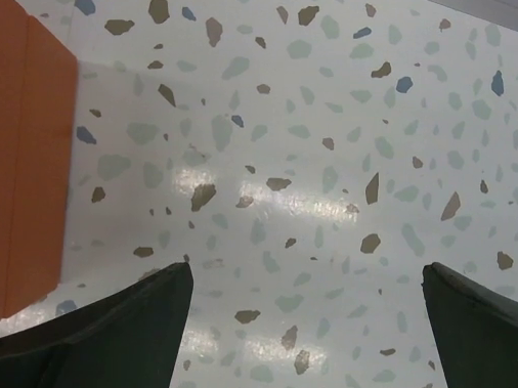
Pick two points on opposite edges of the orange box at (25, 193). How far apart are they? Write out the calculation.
Actual size: about 16.0 cm
Edge pixels: (25, 12), (25, 306)
Apparent size = 306 - 12 = 294 px
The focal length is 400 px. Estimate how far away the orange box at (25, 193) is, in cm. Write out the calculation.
Depth = focal length * actual size / apparent size = 400 * 16.0 / 294 = 21.8 cm
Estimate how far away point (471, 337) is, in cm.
10.5
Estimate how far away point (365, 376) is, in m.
0.34
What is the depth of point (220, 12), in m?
0.30
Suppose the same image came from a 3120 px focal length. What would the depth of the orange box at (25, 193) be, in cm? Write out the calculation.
Depth = focal length * actual size / apparent size = 3120 * 16.0 / 294 = 169.8 cm
